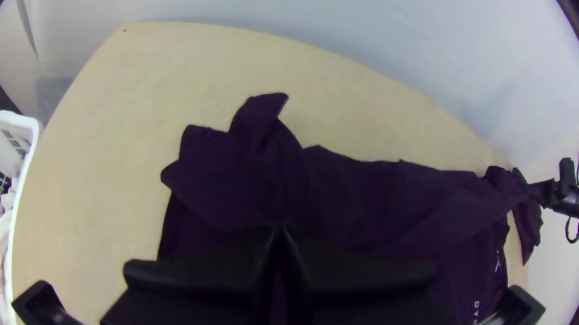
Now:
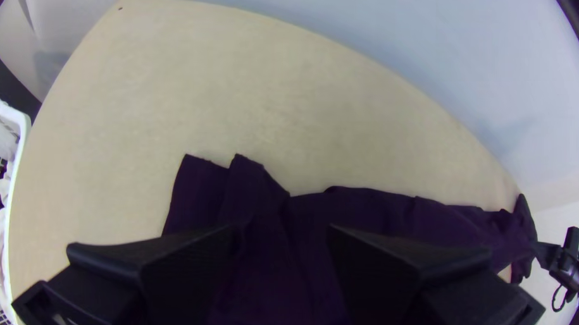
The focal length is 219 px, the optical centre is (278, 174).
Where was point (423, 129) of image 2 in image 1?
[404, 114]
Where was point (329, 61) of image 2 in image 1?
[310, 63]
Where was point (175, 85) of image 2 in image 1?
[179, 89]
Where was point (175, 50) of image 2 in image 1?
[177, 63]
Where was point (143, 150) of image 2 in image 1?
[153, 142]
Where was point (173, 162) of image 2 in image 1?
[180, 149]
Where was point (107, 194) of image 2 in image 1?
[118, 181]
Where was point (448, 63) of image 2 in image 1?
[417, 53]
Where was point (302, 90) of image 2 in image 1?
[288, 87]
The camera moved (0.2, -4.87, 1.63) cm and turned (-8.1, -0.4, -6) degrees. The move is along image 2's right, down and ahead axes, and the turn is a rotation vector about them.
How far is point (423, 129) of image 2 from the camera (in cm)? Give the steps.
Same point in image 1: (404, 114)
Lens distortion: too large to triangulate
Depth ≈ 25.3 cm
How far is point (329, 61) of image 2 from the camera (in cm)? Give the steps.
Same point in image 1: (310, 63)
Lens distortion: too large to triangulate
Depth ≈ 23.2 cm
